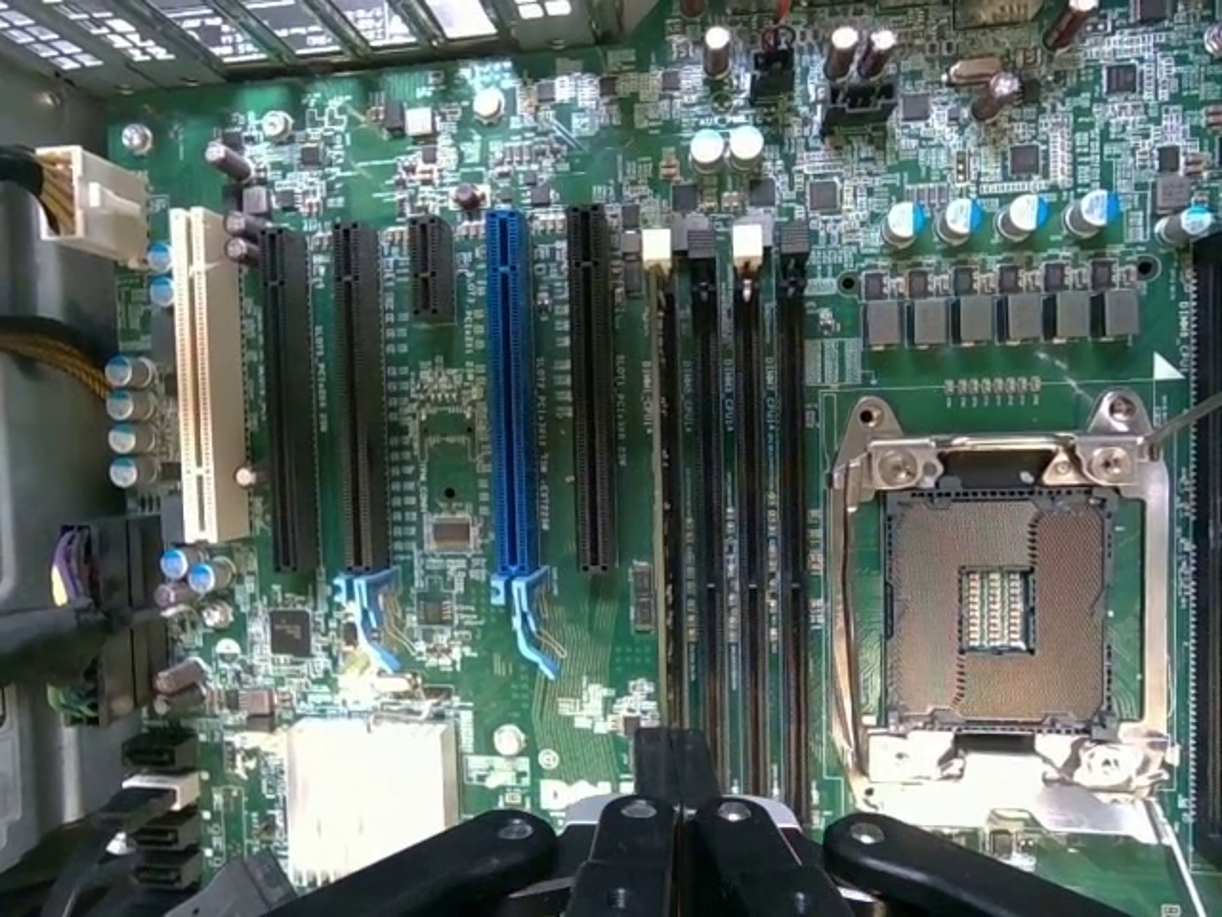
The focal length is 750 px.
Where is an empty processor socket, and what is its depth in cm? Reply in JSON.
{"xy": [997, 602], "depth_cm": 18.0}
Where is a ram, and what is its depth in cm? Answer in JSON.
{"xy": [669, 497], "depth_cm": 18.9}
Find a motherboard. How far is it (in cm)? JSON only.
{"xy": [575, 115], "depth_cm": 19.0}
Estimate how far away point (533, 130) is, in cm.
19.2
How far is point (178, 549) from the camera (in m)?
0.202
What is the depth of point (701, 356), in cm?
18.5
